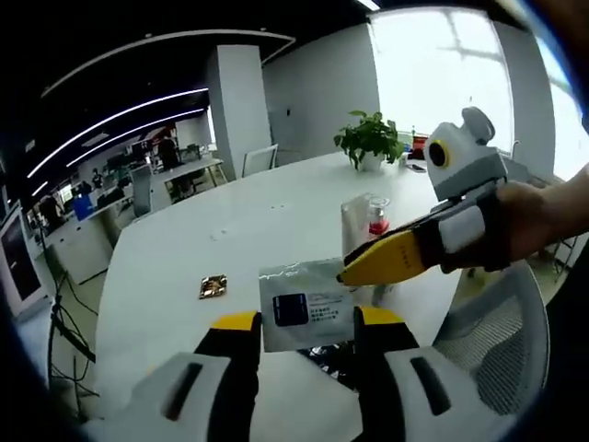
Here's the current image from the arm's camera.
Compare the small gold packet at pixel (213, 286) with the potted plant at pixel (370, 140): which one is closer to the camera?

small gold packet

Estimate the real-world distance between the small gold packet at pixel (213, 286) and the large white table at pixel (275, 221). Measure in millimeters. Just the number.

296

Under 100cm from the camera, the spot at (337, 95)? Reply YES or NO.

NO

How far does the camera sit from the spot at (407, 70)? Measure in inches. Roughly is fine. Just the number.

61

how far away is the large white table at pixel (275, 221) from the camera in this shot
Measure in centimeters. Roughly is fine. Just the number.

61

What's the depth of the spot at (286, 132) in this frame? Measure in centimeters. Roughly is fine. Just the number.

344

